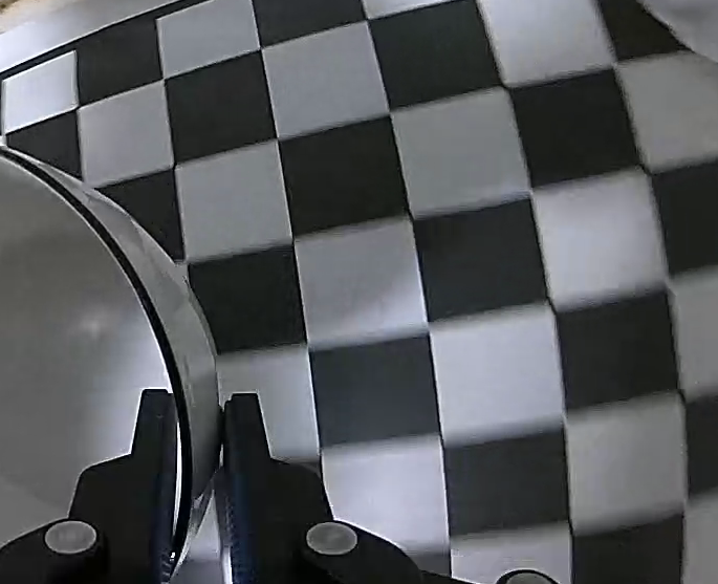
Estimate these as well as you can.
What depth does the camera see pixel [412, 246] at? I'd estimate 22.7 centimetres.
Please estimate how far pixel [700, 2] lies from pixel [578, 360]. That's roughly 13.6 centimetres.
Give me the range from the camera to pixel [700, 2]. Around 19.8 centimetres.
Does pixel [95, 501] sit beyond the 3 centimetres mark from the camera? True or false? true
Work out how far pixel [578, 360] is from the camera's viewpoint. About 21.4 centimetres from the camera.
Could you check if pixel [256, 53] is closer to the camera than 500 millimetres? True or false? true
